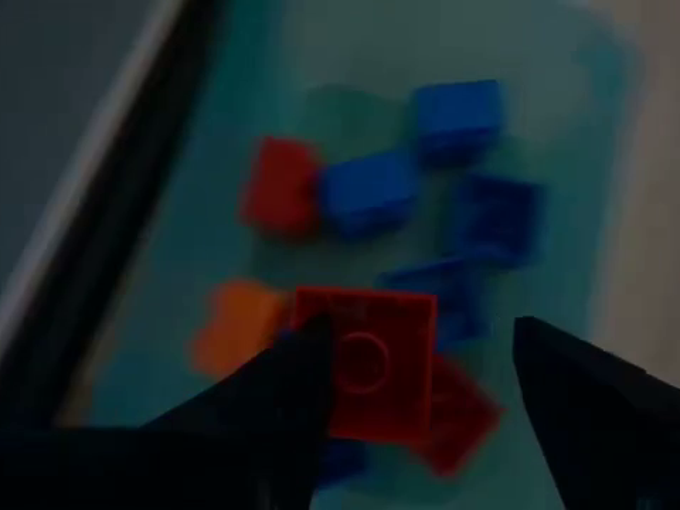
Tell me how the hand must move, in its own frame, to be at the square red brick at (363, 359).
1.6 cm left, 0.1 cm down and 0.8 cm back
